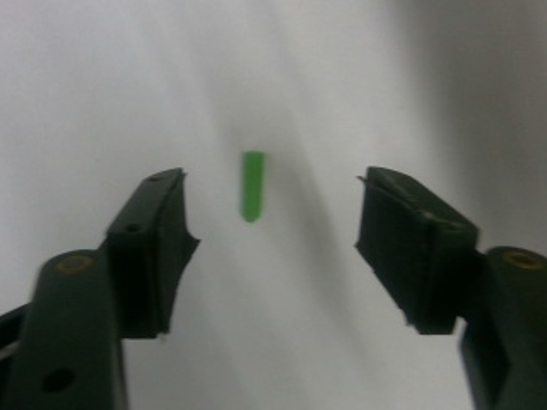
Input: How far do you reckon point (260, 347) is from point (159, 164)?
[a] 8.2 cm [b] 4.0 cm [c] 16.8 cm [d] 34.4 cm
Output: a
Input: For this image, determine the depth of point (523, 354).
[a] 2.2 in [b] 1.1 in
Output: a
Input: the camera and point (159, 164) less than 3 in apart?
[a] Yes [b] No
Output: b
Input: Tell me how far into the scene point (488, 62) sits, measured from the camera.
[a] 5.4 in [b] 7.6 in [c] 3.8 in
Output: a
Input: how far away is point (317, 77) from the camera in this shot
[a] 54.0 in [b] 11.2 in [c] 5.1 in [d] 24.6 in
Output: c
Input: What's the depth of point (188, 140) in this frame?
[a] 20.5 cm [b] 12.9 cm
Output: b
